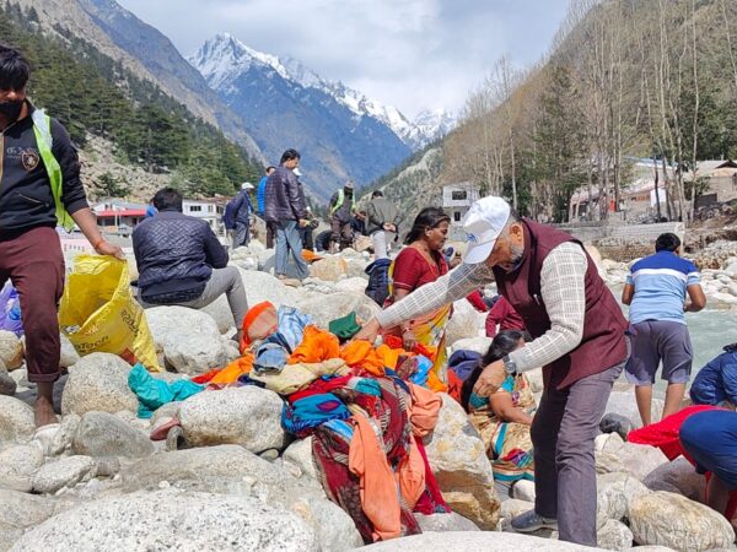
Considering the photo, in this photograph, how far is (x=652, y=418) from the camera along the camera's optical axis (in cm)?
587

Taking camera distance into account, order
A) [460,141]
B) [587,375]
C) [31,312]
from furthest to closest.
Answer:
[460,141]
[31,312]
[587,375]

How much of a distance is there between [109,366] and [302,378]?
47.9 inches

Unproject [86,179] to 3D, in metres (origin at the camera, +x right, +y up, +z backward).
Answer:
(-23.93, 8.18, -63.38)

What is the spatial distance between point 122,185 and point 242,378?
66.1 meters

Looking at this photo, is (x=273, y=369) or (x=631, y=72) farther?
(x=631, y=72)

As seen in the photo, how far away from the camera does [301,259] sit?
10.1 metres

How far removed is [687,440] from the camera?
13.0ft

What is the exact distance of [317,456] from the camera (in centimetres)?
358

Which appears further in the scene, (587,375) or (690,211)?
(690,211)

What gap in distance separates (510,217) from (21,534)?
2.16 metres

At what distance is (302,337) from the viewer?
4615mm

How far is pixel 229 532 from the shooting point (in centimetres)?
206

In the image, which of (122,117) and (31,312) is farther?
(122,117)

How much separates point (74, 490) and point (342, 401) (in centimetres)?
129

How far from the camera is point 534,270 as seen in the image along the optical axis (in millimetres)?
3040

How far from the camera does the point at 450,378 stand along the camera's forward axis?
5179mm

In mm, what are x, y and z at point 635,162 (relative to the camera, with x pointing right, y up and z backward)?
(17654, 7509, -49525)

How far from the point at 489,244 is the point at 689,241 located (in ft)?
90.1

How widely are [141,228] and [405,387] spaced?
2976 mm

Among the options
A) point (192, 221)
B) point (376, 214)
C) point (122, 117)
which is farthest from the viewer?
point (122, 117)

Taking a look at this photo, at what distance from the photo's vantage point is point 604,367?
10.1 feet

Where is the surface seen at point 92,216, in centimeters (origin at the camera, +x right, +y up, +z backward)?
(-149, 32, -403)
